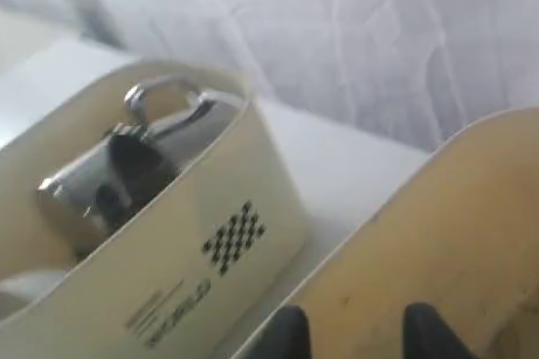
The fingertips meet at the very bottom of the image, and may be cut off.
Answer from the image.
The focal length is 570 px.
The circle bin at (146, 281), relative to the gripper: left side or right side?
Hmm, left.

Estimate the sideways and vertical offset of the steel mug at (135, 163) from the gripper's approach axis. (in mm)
You'd move 138 mm left and 45 mm down.

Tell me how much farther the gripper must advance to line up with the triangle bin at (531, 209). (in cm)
About 21.6 cm.

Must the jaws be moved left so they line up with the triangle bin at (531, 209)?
No.

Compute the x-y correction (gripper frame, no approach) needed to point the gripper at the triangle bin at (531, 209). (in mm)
Go 115 mm right and 55 mm down.

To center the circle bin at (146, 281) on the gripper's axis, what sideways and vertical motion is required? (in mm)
You'd move 113 mm left and 95 mm down.

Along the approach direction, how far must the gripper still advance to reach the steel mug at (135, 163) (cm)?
28.0 cm or so.

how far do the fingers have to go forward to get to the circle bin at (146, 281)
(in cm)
20.5 cm or so.

